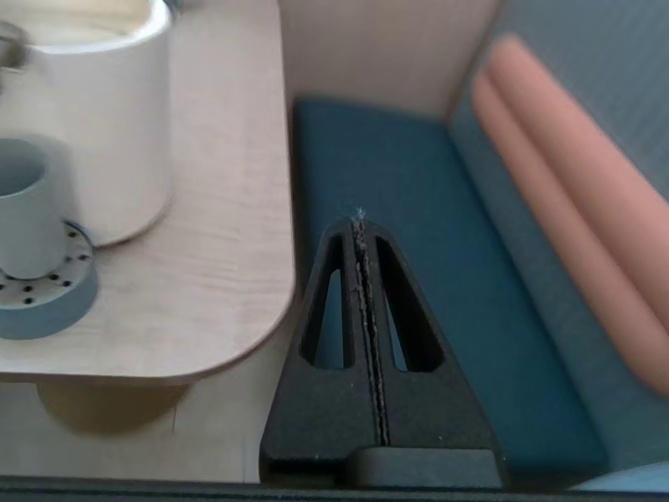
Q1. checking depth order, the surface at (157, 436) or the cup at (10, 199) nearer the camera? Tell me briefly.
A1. The cup at (10, 199), I think.

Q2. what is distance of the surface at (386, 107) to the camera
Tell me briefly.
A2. 153.8 cm or so.

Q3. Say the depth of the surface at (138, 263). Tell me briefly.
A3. Somewhere near 50.2 cm.

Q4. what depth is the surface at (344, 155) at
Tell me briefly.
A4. Its depth is about 126.5 cm.

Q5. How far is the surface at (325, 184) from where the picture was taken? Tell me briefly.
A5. 116.1 cm from the camera.

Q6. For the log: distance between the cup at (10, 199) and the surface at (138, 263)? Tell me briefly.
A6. I get 18.3 cm.

